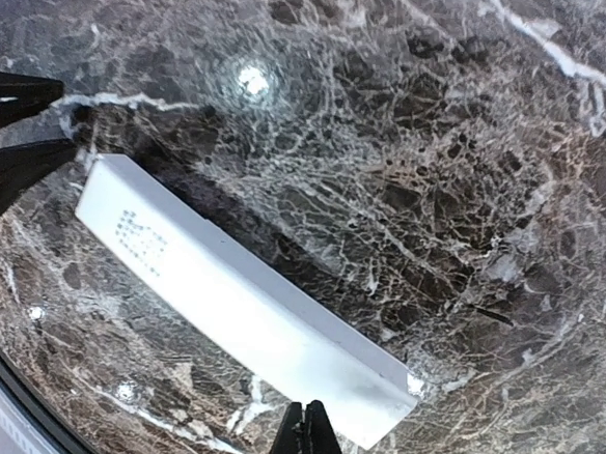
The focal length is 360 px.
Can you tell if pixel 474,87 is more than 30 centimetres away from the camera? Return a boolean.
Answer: false
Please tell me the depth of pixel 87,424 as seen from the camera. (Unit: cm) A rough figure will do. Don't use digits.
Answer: nineteen centimetres
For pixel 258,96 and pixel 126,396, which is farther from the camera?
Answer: pixel 126,396
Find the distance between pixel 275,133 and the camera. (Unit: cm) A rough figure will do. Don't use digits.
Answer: thirteen centimetres
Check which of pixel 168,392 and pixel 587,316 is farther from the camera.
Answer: pixel 168,392
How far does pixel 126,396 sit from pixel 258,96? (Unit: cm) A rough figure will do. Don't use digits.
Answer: eighteen centimetres
